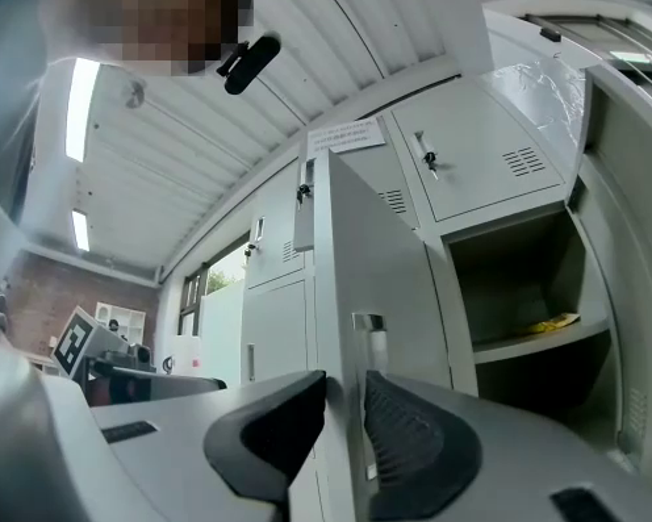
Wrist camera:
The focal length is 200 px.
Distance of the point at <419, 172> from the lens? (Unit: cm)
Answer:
38.3 cm
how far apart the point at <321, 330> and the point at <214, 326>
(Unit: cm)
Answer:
282.3 cm
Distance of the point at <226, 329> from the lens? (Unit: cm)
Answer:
218.0 cm
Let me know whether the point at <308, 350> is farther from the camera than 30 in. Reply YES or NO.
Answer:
NO
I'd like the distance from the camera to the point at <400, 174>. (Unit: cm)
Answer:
41.1 cm
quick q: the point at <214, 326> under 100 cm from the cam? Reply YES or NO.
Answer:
NO
